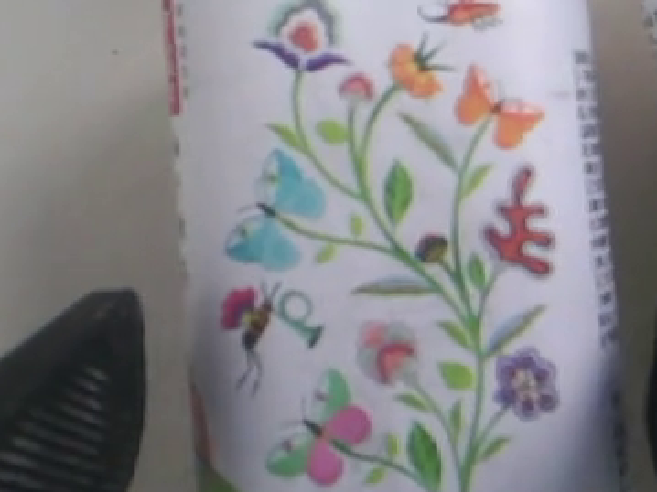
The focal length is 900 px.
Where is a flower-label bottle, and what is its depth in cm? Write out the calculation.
Position in the image: (405, 317)
Opposite edges: (179, 179), (599, 150)
Apparent span = √((599 − 179)² + (179 − 150)²) = 421 px
Physical span ≈ 5.8 cm
Depth = focal length × physical span / apparent span = 900 × 5.8 / 421 = 12.4 cm
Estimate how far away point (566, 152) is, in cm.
11.9
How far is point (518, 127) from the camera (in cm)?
11.5
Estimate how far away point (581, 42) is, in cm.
12.6
